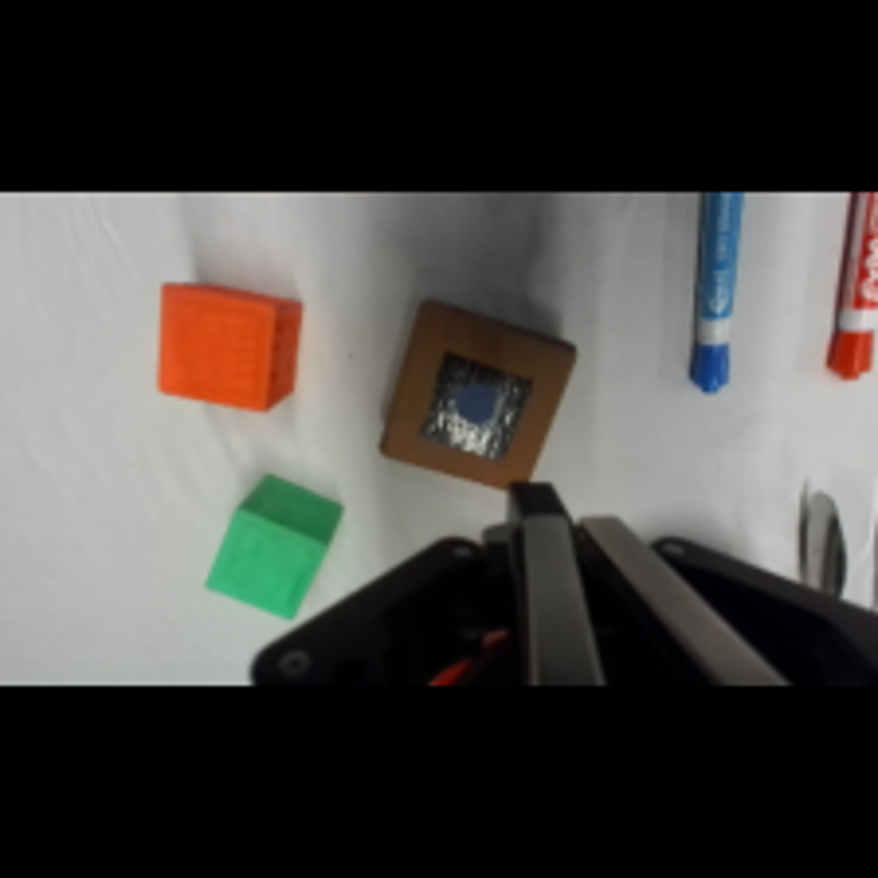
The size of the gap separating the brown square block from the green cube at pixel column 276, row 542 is 2 inches.
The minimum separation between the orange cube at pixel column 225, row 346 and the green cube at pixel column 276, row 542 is 2 inches.
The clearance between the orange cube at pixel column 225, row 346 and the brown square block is 2 inches.
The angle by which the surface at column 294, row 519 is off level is 87 deg.
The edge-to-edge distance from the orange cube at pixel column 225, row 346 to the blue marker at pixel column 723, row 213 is 9 inches.
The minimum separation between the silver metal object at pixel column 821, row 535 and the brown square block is 8 inches.
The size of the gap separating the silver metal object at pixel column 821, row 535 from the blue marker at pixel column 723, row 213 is 4 inches.
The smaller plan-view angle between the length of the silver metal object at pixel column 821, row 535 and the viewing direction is 8 deg.
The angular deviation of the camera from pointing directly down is 16 deg.
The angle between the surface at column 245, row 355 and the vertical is 88 deg.
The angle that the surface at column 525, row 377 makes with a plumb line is 89 deg.
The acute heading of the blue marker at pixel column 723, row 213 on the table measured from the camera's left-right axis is 86 deg.
